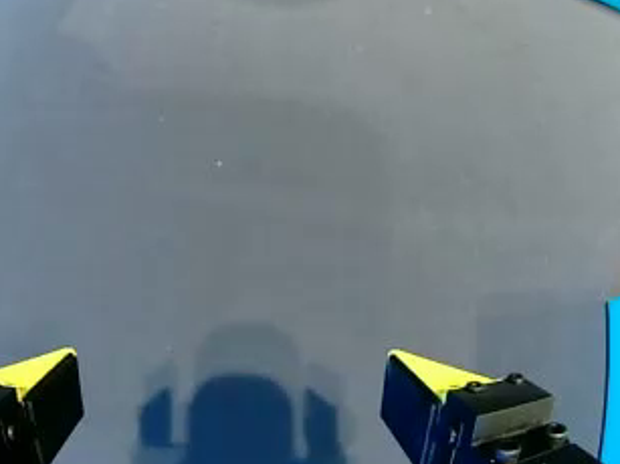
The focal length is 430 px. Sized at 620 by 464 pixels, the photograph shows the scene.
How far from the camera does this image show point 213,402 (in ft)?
0.840

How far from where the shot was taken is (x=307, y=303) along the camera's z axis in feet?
0.928

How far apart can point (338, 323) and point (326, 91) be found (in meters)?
0.182

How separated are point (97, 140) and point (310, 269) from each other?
191 mm

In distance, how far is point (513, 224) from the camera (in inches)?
12.57

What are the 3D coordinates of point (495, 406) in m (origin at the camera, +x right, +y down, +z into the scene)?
(0.041, 0.037, 0.079)

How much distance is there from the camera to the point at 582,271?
31.7 centimetres

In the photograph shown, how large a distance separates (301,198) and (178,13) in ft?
0.705

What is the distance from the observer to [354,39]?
0.353 metres

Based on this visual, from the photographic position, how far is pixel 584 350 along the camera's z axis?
0.975 feet

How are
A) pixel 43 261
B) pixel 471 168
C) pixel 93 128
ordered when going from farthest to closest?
1. pixel 471 168
2. pixel 93 128
3. pixel 43 261

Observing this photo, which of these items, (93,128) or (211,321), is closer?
(211,321)

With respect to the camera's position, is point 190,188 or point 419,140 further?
point 419,140

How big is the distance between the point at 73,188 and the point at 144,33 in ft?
0.524

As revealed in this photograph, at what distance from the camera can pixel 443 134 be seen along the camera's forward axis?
334mm

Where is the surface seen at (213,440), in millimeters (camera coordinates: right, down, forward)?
(-58, 138, 249)

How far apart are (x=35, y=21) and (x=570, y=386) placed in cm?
60.1

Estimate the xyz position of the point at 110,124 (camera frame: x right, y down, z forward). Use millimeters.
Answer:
(-157, -86, 303)

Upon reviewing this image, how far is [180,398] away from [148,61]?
0.272m

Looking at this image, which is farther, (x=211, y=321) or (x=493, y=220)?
(x=493, y=220)

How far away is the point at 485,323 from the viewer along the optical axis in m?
0.293

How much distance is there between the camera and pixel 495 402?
0.082 meters

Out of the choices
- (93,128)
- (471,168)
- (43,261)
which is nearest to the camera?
(43,261)
